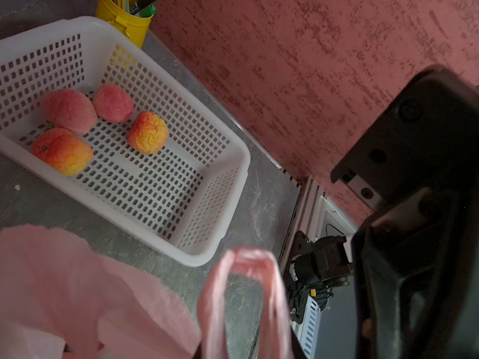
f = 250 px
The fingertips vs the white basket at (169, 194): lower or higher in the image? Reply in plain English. The fingertips are lower in the image.
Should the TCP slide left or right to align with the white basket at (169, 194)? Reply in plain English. Relative to my fingers, the white basket at (169, 194) is on my left.
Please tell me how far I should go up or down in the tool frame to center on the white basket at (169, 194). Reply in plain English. The TCP, moving up or down in the end effector's frame to center on the white basket at (169, 194), needs to go 13.7 centimeters down.
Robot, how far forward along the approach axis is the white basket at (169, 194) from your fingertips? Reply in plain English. The axial distance from the jaws to the white basket at (169, 194) is 34.4 centimeters.
